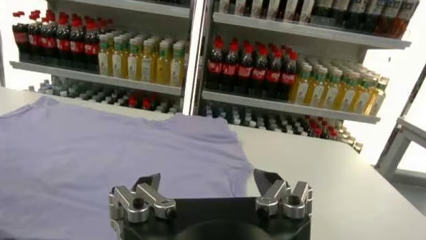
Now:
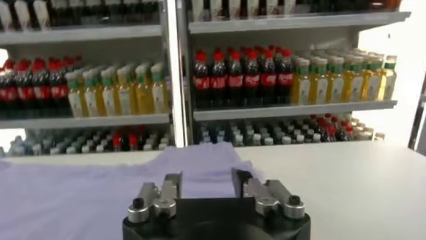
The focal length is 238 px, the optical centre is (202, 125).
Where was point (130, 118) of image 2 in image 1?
[148, 84]
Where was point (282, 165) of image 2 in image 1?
[257, 141]
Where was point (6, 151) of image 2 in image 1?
[36, 90]
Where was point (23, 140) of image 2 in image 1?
[50, 84]
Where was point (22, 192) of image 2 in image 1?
[73, 121]
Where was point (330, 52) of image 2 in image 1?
[335, 63]
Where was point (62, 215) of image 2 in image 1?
[102, 140]
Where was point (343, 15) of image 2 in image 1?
[350, 33]
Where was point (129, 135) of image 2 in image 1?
[143, 99]
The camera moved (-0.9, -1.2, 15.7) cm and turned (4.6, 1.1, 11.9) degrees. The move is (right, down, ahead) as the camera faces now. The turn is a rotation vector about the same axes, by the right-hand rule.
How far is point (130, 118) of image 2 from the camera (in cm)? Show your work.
In image 1: (148, 84)
Lens distortion: small
With the camera's turn undone = (148, 84) rotated by (-4.6, -1.1, -11.9) degrees = (138, 116)
Shift in x = 138 - 130 = 8 px, too small to triangulate
Depth ≈ 101.8 cm
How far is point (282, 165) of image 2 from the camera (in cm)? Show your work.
In image 1: (257, 141)
Lens distortion: small
With the camera's turn undone = (257, 141) rotated by (-4.6, -1.1, -11.9) degrees = (257, 149)
Shift in x = 257 - 282 = -25 px
Pixels from centre = 257 - 202 = 55 px
Depth = (focal length · move right - pixels from centre · move ahead) / shift = (238 · (-0.9) - 55 · 15.7) / (-25) = (-214.2 - 863.5) / (-25) = -1077.7 / (-25) = 43.1 cm
